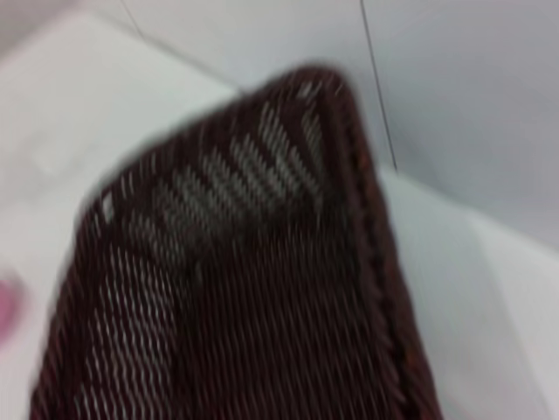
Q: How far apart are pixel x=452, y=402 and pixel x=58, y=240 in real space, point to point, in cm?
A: about 40.1 centimetres
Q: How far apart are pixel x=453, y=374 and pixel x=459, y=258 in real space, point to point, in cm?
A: about 9.2 centimetres
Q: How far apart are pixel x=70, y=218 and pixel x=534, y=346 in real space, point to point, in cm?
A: about 44.4 centimetres
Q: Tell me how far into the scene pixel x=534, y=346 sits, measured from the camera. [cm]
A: about 36.2 centimetres
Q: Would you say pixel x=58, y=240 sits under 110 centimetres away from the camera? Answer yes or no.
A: yes
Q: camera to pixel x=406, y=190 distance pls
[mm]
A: about 455 millimetres
